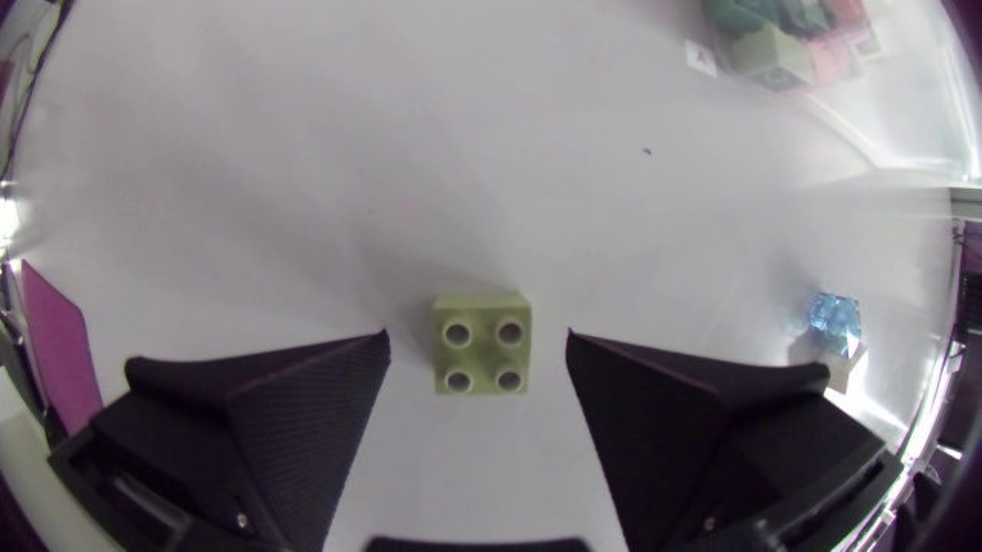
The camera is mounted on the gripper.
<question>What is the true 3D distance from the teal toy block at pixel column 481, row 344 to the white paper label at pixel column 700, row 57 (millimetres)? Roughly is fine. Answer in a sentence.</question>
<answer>My estimate is 159 millimeters.</answer>
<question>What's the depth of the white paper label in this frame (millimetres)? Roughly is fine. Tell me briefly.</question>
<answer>Roughly 120 millimeters from the viewpoint.</answer>
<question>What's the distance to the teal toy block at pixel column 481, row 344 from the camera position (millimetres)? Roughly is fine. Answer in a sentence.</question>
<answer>Its depth is about 105 millimeters.</answer>
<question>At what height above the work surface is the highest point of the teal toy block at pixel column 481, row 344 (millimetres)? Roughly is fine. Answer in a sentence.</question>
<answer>Its top is 24 millimeters up.</answer>
